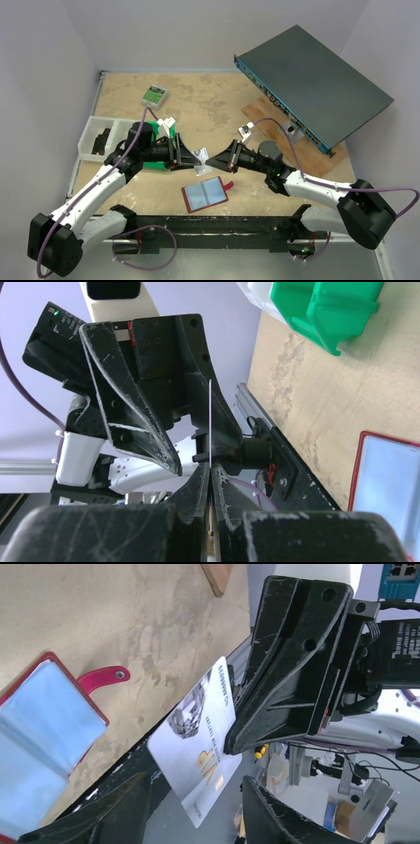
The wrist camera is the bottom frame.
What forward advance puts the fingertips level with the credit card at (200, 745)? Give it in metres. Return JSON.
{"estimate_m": 0.007}
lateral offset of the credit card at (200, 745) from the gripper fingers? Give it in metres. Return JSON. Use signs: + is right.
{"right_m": 0.003}
